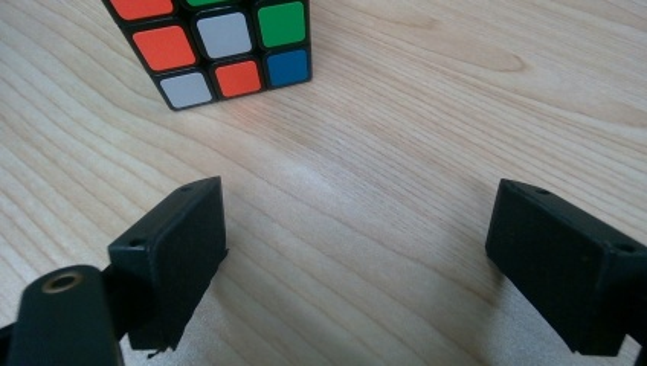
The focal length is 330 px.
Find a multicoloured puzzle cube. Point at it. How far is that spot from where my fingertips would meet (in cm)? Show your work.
Where the fingertips would meet: pixel (349, 202), depth ≈ 11.2 cm
Multicoloured puzzle cube: pixel (222, 49), depth ≈ 10.6 cm
Ahead = object depth − fingertip depth = 10.6 − 11.2 = -0.6 cm
Right of the fingertips ≈ -4.1 cm
Down from the fingertips ≈ -4.9 cm
Distance = √(ahead² + right² + down²) = √((-0.6)² + (-4.1)² + (-4.9)²) = 6.4 cm
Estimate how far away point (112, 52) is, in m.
0.141
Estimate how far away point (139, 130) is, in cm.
12.1
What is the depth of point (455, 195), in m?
0.109
